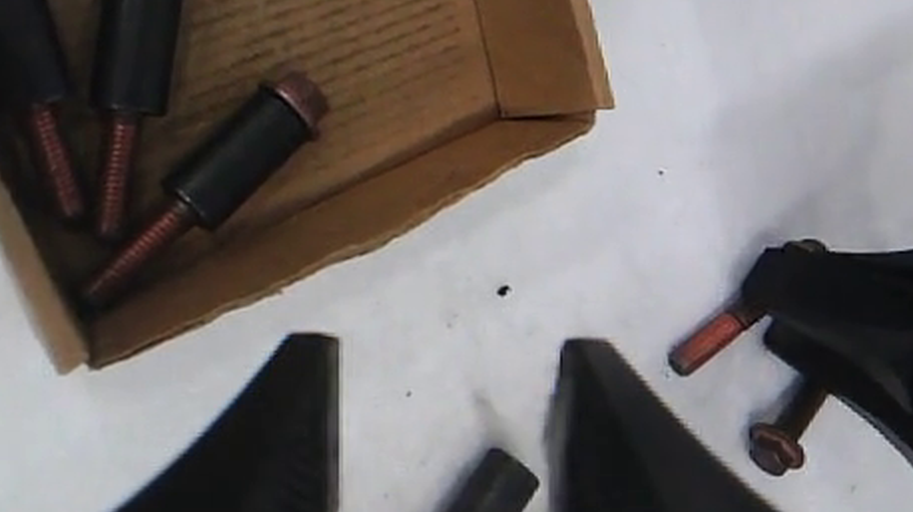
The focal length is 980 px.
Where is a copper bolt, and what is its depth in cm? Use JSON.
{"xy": [776, 449], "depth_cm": 36.0}
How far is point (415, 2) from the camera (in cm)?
28.5
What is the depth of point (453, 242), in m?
0.30
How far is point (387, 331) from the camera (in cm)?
28.7
